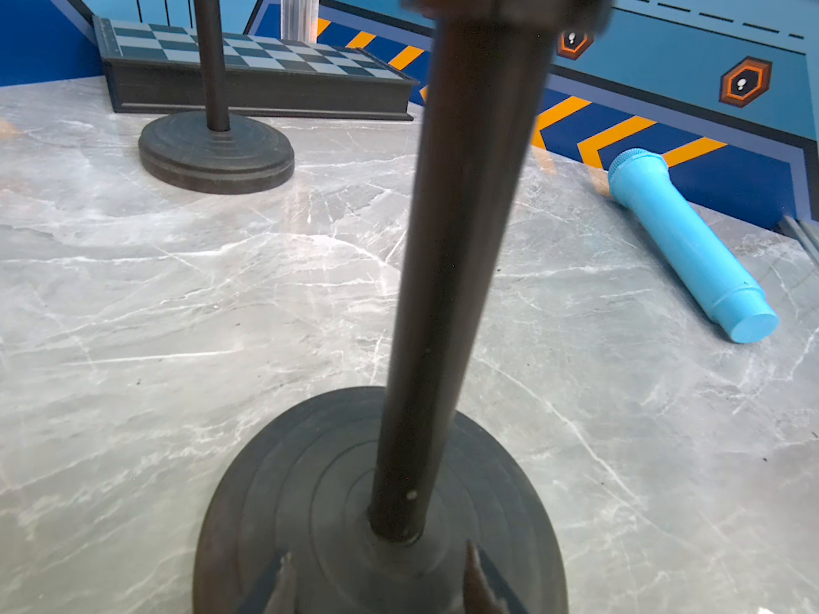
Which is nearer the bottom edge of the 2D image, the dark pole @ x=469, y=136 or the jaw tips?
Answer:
the jaw tips
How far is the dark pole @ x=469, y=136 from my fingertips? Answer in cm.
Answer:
8.8 centimetres
